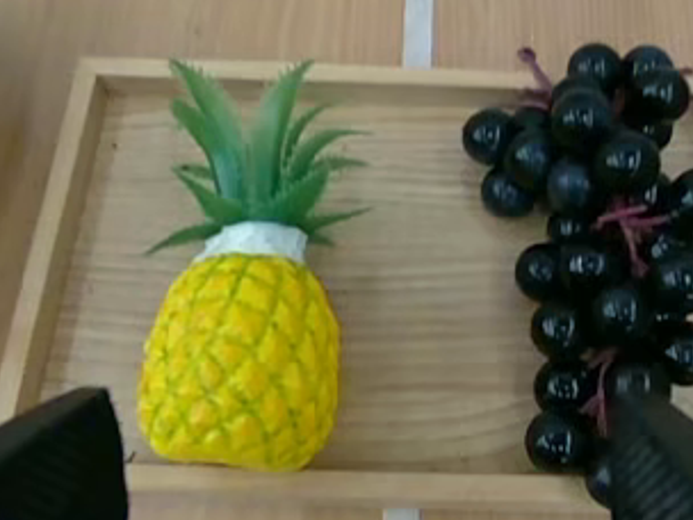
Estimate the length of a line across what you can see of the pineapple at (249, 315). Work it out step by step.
Actual size ≈ 12.2 cm
Edge pixels: (234, 464), (273, 85)
Apparent size = √((273 - 234)² + (464 - 85)²) = 381 px
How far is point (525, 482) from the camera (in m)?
0.275
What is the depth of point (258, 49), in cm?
37.3
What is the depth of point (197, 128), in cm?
28.5
